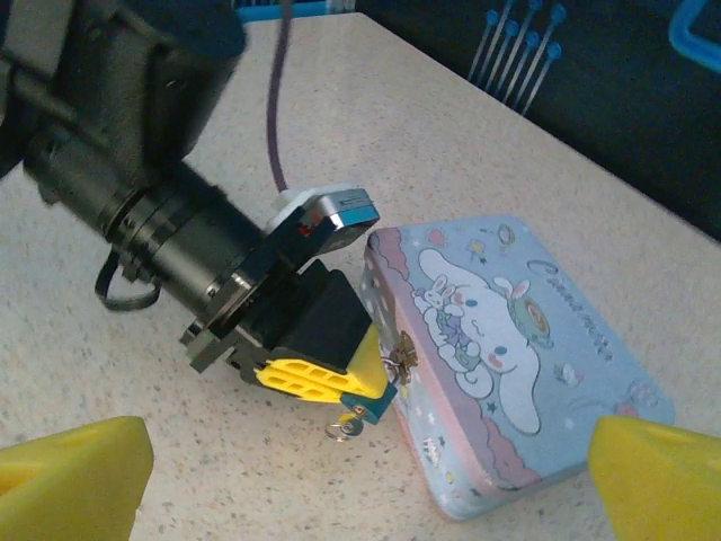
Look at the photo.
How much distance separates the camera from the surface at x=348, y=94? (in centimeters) 58.0 centimeters
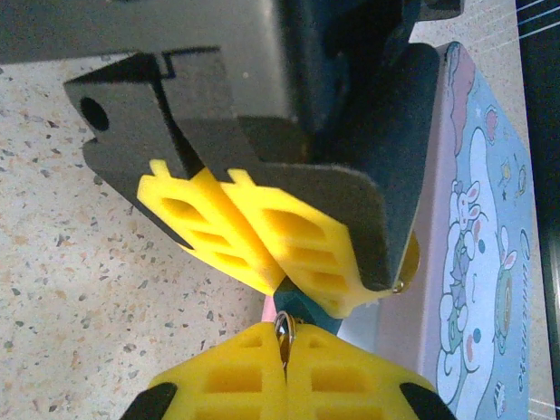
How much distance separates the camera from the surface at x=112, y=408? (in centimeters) 12.5 centimeters
